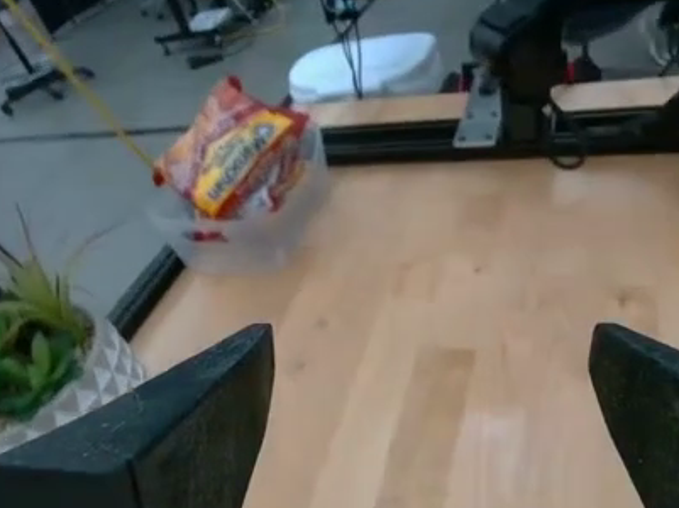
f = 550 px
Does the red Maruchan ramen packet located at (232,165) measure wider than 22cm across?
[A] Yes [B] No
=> B
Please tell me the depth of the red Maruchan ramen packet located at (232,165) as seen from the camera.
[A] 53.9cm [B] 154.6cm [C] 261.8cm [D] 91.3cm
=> A
